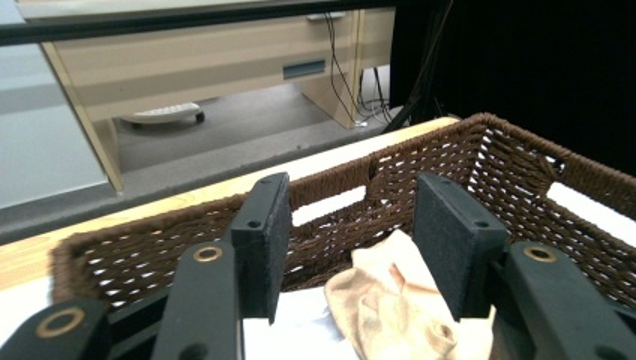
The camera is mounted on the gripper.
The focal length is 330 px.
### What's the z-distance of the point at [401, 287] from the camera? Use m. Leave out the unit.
0.27

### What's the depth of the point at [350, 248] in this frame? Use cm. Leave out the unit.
33

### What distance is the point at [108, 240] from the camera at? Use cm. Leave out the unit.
20

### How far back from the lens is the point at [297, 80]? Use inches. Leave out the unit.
60

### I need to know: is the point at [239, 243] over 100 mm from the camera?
No.

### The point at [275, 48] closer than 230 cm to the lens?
Yes.

